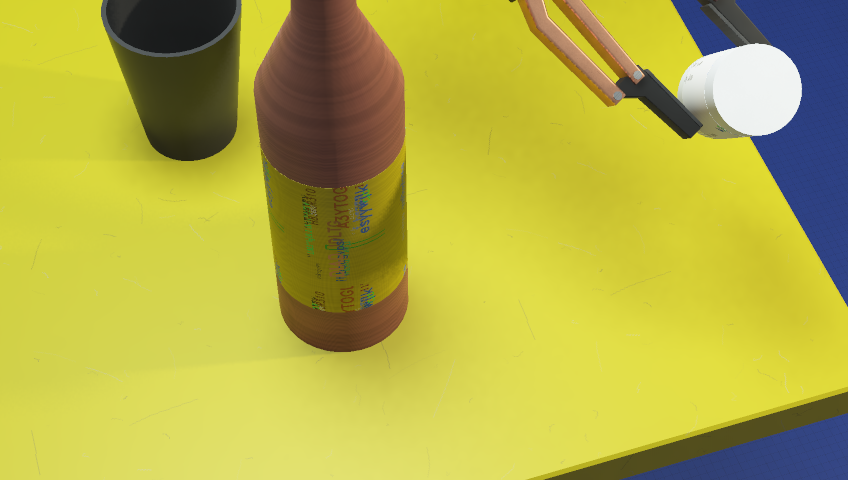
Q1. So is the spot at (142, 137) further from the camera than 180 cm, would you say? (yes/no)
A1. No.

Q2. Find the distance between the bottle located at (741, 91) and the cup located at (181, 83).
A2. 33.5 cm.

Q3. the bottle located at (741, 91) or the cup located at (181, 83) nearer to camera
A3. The bottle.

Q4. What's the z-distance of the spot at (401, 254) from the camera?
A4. 95.5 cm.

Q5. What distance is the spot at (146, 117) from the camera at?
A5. 105.2 cm.

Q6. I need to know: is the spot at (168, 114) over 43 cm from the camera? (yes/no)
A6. Yes.

